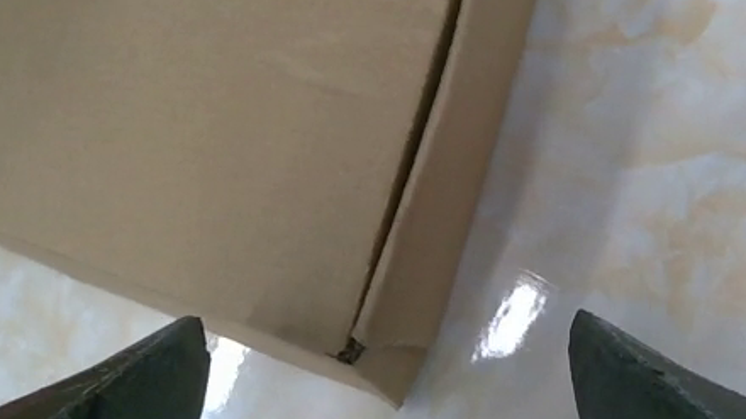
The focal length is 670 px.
TCP lateral offset to the box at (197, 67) ... Left: 0.05 meters
fingertips to the box along approach axis ... 0.07 meters
